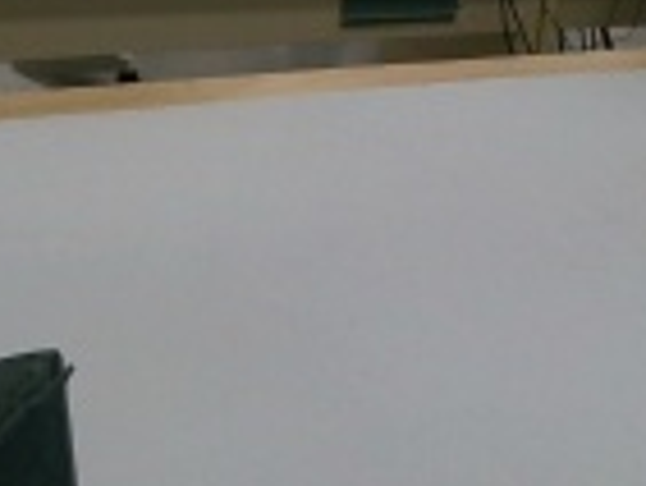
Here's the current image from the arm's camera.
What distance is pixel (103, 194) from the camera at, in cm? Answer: 36.4 cm.
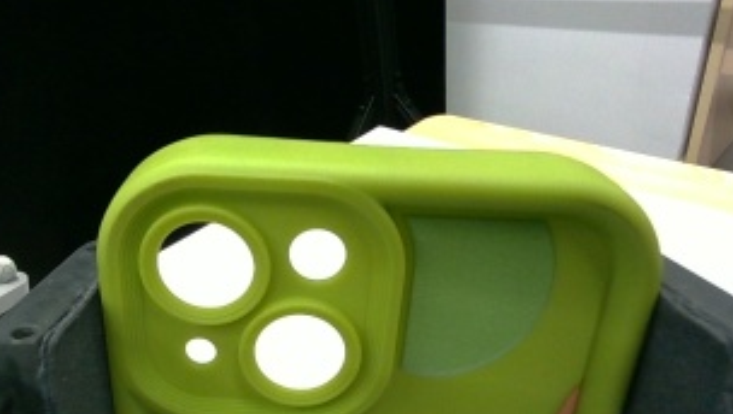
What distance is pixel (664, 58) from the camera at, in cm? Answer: 135.1 cm.
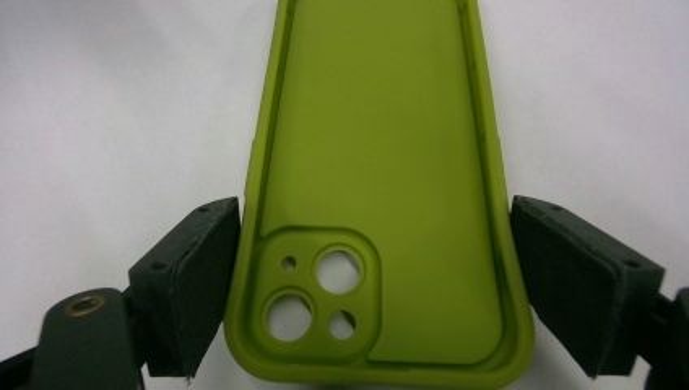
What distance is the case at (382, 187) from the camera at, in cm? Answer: 9.9 cm.
